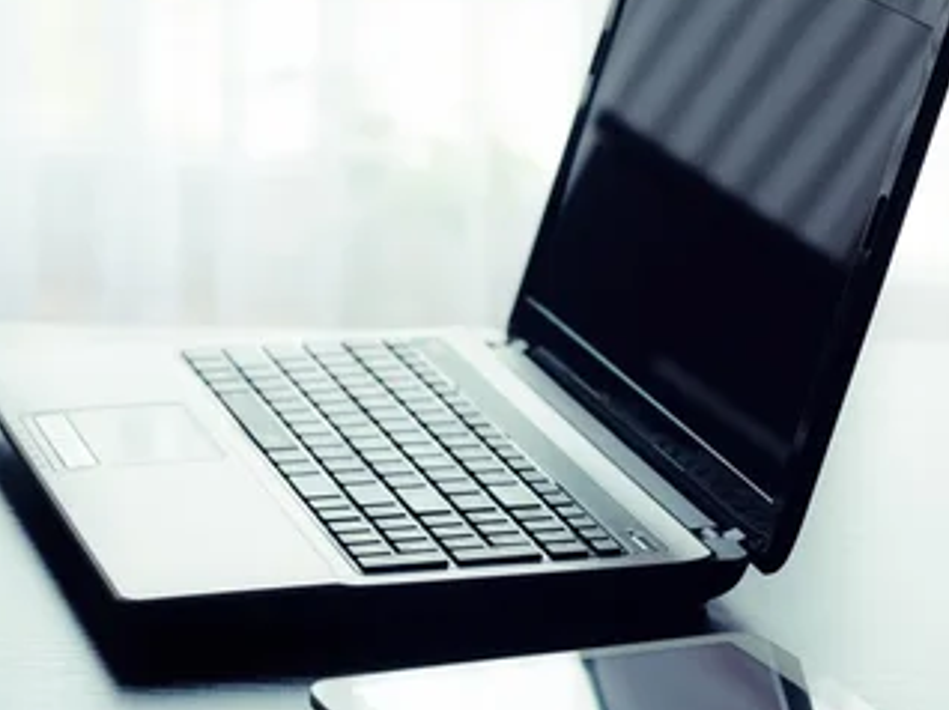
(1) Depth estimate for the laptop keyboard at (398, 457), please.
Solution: In this image, the depth of the laptop keyboard at (398, 457) is roughly 5.9 feet.
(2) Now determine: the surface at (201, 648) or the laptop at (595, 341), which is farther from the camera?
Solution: Comparing the laptop at (595, 341) and the surface at (201, 648), the more distant object is the laptop at (595, 341).
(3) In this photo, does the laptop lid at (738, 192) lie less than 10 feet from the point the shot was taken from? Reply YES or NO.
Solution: YES
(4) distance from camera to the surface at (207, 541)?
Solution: The z-distance from the camera to the surface at (207, 541) is 5.5 feet.
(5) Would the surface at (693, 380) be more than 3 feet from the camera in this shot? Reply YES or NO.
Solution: YES
